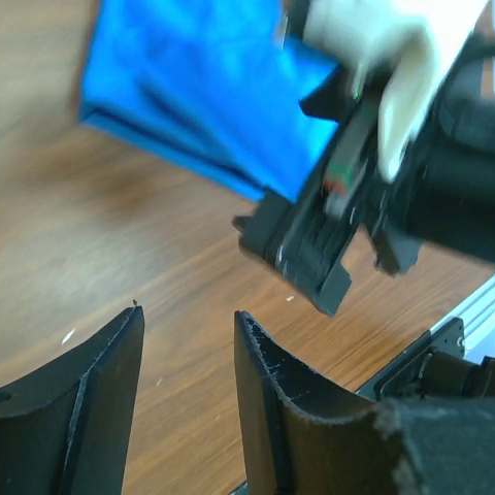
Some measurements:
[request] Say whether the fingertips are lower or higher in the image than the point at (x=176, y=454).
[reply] Higher.
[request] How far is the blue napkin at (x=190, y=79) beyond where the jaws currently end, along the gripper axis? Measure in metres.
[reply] Roughly 0.200 m.
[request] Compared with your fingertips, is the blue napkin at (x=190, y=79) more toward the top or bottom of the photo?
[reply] Top.
